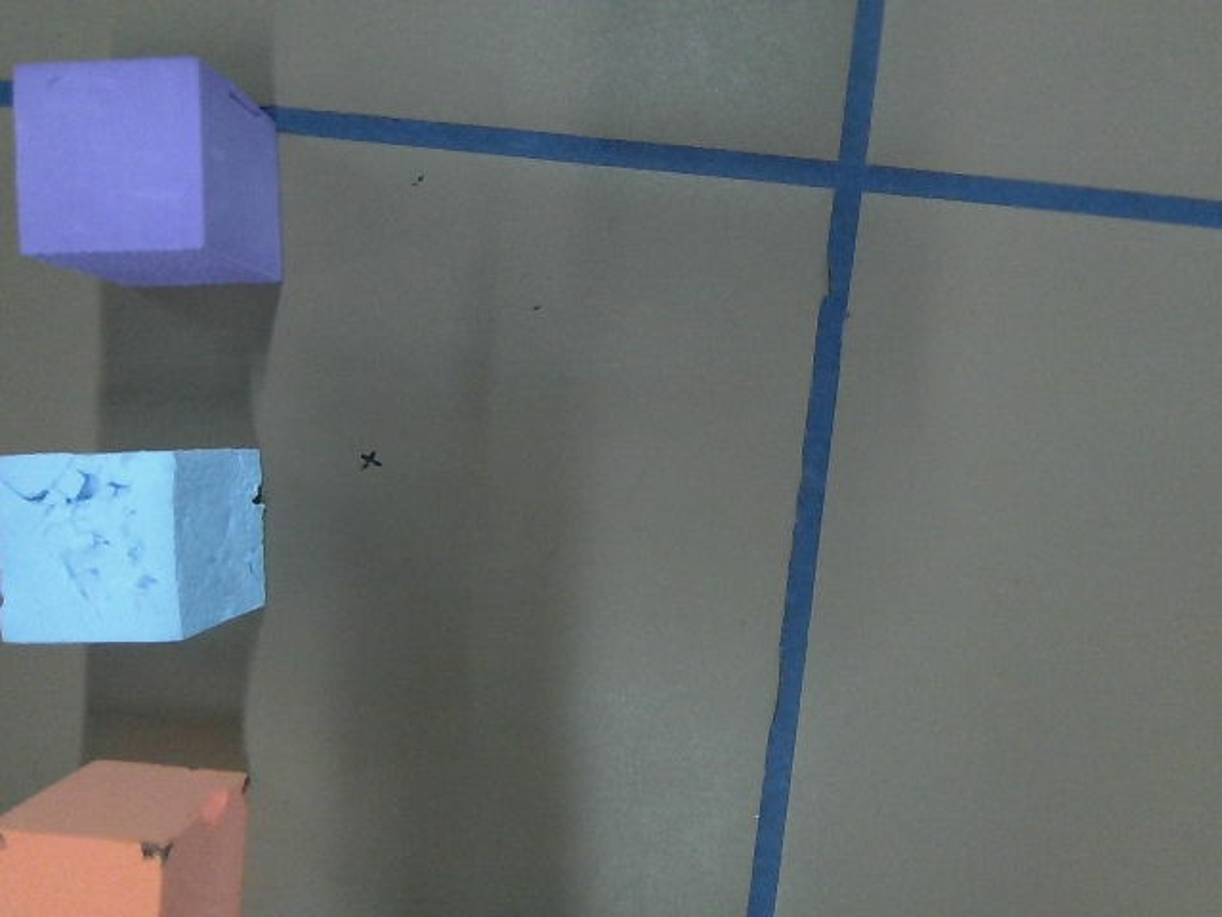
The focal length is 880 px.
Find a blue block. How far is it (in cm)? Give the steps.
Position in the image: (125, 545)
Opposite edges: (129, 453), (133, 640)
Size in pixels = sqrt((133 - 129)^2 + (640 - 453)^2) = 187 px
Real size ≈ 5.9 cm
Depth = focal length * real size / size in pixels = 880 * 5.9 / 187 = 27.8 cm
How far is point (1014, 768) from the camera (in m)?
0.330
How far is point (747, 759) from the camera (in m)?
0.332
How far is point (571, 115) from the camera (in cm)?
32.8
